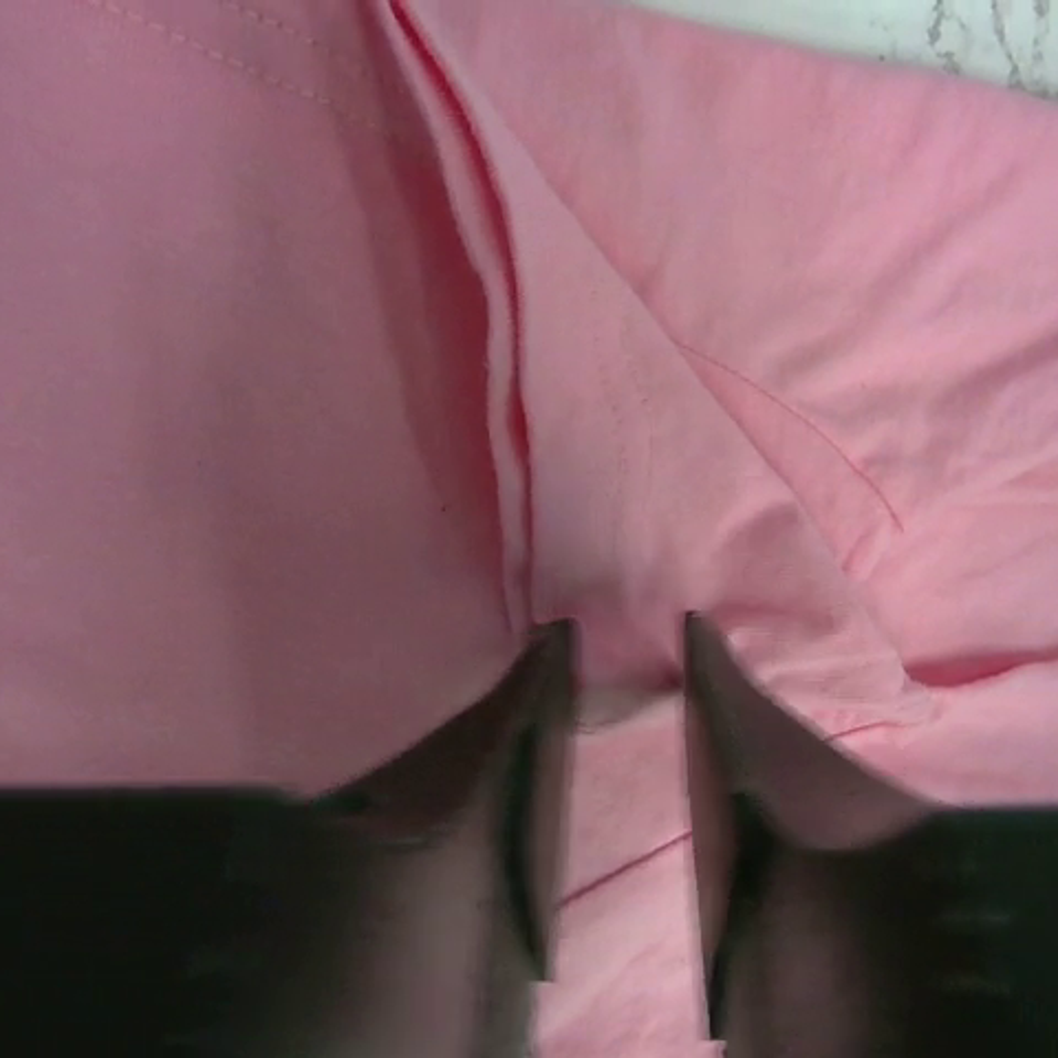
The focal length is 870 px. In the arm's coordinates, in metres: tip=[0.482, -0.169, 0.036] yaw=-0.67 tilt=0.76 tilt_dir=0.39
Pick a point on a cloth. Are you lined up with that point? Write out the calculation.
Cloth: pixel (364, 340)
Where the gripper would land if it went straight down: (612, 631)
Offset right in the picture ~ -0.038 m
Offset up in the picture ~ 0.051 m
Picture right, in the arm's axes = (cos(yaw), sin(yaw)) = (cos(-0.67), sin(-0.67)) = (0.784, -0.621)
Picture up, in the arm's axes = (-sin(yaw), cos(yaw)) = (0.621, 0.784)
Move = offset right * picture right + offset up * picture up = -0.038 * (0.784, -0.621) + 0.051 * (0.621, 0.784) = (0.002, 0.064) m
New position = tip + move = (0.482, -0.169) + (0.002, 0.064) = (0.484, -0.105) m
Length of the move = sqrt(0.002**2 + 0.064**2) = 0.064 m
Lined up (within 0.02 m)? 0.064 >= 0.02, so no
